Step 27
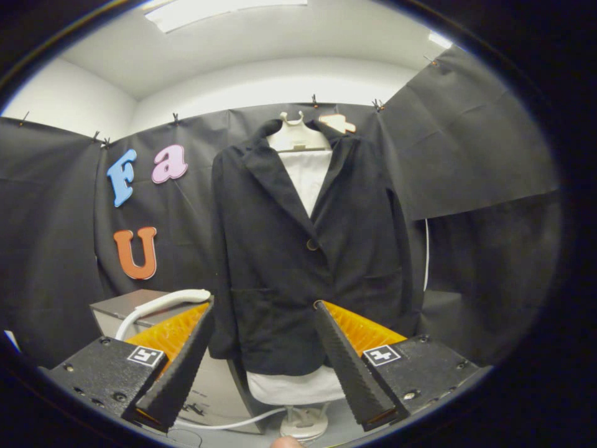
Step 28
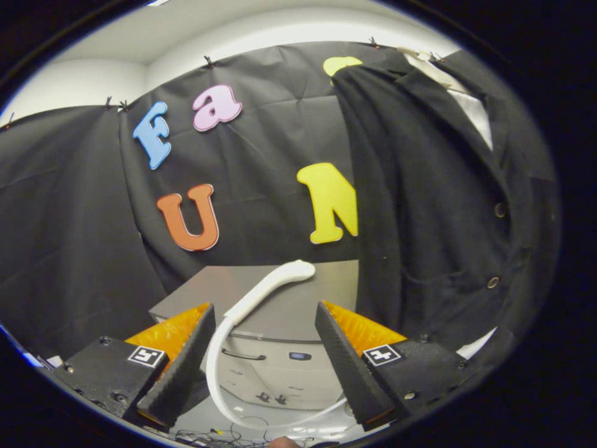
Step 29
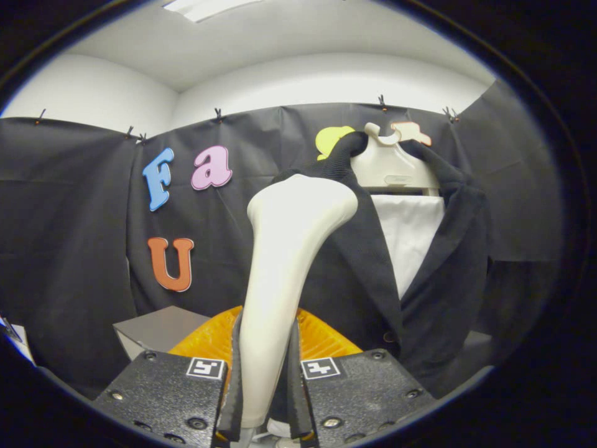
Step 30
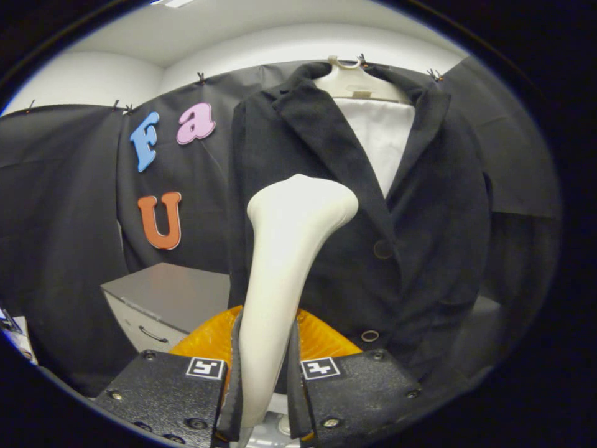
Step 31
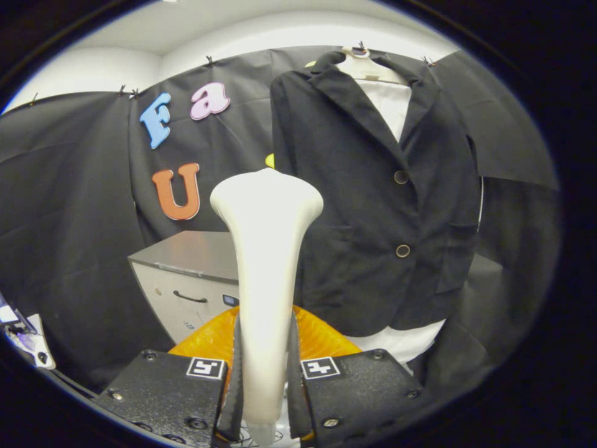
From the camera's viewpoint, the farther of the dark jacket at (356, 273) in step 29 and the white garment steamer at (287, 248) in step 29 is the dark jacket.
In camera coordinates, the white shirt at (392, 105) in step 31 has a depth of 26.7 cm.
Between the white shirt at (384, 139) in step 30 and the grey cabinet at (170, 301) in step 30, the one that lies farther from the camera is the grey cabinet.
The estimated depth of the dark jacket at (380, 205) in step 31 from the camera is 29.1 cm.
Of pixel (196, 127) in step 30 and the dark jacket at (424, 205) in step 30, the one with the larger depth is pixel (196, 127) in step 30.
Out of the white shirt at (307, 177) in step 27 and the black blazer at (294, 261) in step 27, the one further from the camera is the white shirt.
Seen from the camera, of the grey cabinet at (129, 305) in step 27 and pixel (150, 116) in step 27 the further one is pixel (150, 116) in step 27.
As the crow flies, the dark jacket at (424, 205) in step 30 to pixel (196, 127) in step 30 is 88.0 cm.
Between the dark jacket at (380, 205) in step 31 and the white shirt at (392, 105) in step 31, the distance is 21.6 cm.
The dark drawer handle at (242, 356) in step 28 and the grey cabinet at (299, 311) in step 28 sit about 18.1 cm from each other.
